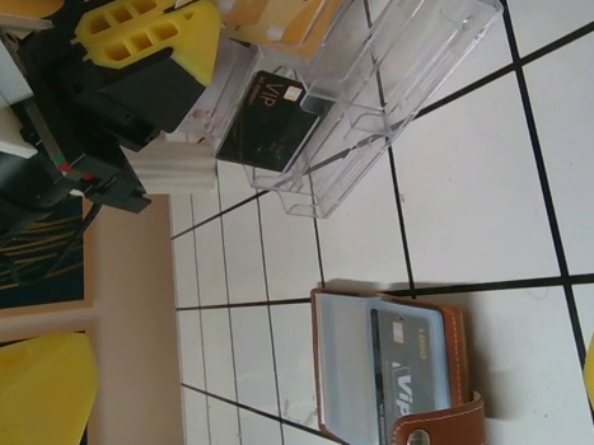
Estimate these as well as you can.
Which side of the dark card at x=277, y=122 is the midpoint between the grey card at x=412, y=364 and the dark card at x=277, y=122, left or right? right
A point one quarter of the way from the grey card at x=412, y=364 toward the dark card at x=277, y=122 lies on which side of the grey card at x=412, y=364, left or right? left
